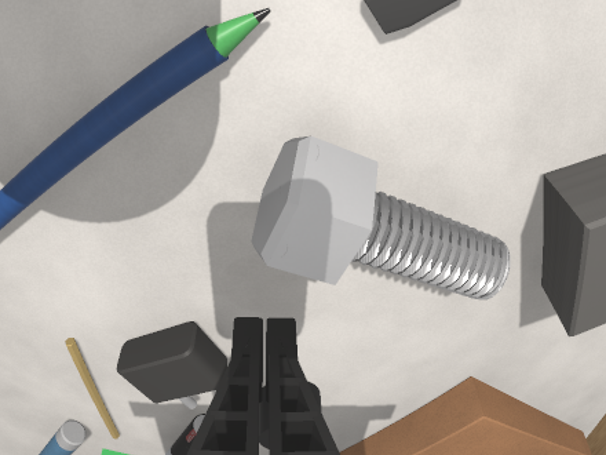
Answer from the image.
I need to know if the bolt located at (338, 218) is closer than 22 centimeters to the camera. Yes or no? Yes
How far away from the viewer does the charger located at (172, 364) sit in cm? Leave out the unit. 14.9
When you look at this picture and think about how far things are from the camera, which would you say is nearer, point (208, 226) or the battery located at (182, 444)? point (208, 226)
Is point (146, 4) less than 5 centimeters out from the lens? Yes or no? No
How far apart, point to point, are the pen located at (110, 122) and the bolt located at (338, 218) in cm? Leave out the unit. 5.9
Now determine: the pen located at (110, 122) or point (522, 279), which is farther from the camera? point (522, 279)
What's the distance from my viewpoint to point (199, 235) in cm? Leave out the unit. 13.6
